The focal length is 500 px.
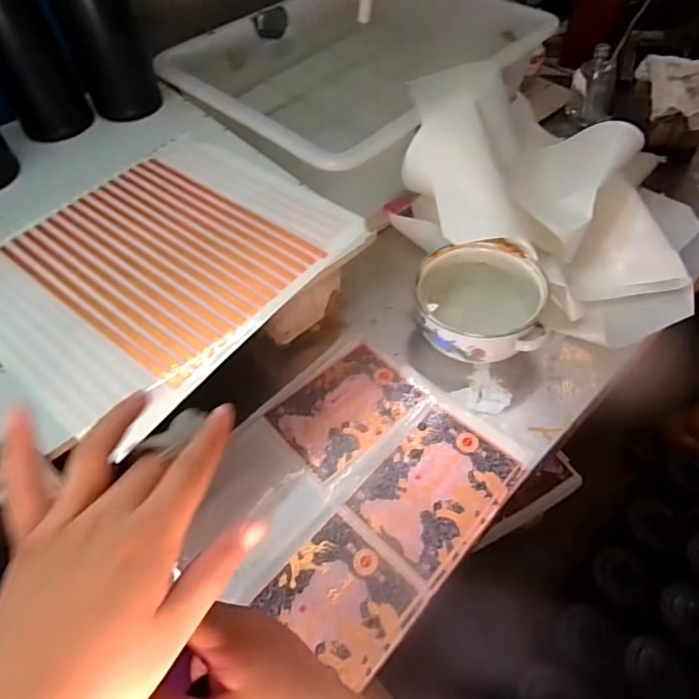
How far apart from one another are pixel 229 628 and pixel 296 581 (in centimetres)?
12.8

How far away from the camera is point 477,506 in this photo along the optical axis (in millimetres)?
442

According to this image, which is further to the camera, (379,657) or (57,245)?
(57,245)

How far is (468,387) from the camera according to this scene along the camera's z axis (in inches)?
20.34

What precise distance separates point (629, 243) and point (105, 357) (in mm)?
565

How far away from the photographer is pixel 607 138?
606 millimetres

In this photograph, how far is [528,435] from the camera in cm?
47.8

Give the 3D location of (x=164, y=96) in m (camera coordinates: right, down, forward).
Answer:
(-0.235, -0.323, 0.613)

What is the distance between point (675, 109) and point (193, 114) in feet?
2.00

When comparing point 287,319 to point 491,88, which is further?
point 491,88

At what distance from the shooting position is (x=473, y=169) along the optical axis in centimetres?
54.1

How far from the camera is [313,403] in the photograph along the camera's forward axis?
0.52m

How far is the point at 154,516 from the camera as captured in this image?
0.858 ft

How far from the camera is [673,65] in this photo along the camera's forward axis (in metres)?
0.59

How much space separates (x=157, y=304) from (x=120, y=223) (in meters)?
0.12

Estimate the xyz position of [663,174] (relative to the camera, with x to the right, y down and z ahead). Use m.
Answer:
(0.484, -0.270, 0.742)

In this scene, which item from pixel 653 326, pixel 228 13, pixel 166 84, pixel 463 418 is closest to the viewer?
pixel 463 418

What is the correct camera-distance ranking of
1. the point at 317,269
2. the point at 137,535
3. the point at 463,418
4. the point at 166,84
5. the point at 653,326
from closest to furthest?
the point at 137,535, the point at 317,269, the point at 463,418, the point at 653,326, the point at 166,84

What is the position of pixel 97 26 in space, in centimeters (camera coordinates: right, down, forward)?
(-27.1, -34.8, 51.5)

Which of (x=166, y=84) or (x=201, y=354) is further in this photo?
(x=166, y=84)

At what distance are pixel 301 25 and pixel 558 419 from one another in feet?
2.32

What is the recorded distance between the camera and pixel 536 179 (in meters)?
0.58

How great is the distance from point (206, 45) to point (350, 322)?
0.46 meters
